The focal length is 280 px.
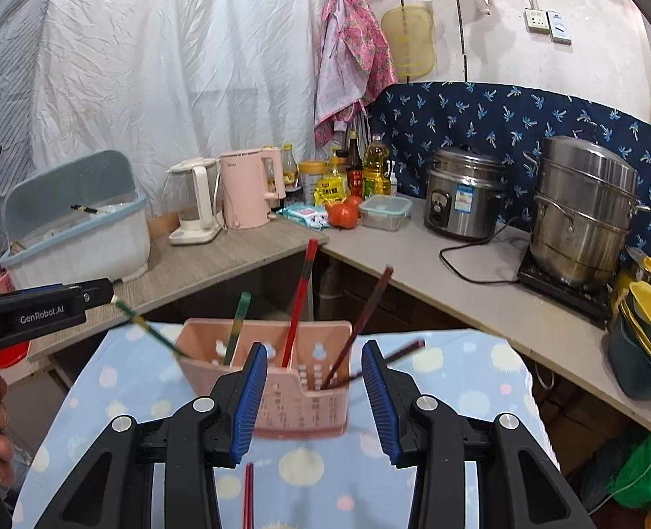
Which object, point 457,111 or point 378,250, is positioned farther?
point 457,111

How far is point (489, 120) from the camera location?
0.789m

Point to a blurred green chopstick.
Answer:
(148,328)

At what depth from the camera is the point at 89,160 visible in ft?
1.562

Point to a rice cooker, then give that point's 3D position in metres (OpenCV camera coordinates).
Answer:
[464,193], at (0.386, -0.202, 0.708)

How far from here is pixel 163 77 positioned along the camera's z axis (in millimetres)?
603

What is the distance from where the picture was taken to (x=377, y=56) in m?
0.975

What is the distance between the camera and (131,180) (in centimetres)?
56.7

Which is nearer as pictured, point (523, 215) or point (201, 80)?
point (201, 80)

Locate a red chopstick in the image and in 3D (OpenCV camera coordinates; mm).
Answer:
[299,294], at (-26, 30, 284)

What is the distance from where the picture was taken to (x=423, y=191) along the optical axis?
1.203m

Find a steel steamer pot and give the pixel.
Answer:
(583, 211)

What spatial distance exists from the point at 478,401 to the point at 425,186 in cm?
104.6

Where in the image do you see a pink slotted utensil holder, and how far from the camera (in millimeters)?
(294, 385), 252 millimeters

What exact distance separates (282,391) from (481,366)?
306mm

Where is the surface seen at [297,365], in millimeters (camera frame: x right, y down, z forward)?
(-33, 122, 326)

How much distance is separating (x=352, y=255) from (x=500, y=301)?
0.373 meters

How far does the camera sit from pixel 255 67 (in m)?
0.822

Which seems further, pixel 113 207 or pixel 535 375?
pixel 113 207

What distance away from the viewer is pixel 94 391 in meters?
0.328

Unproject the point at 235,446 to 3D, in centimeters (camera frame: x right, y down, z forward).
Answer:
(-2.4, 4.9, 6.2)

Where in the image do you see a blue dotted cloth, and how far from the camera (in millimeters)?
(139, 403), 328 millimeters

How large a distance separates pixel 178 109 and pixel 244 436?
2.987 feet
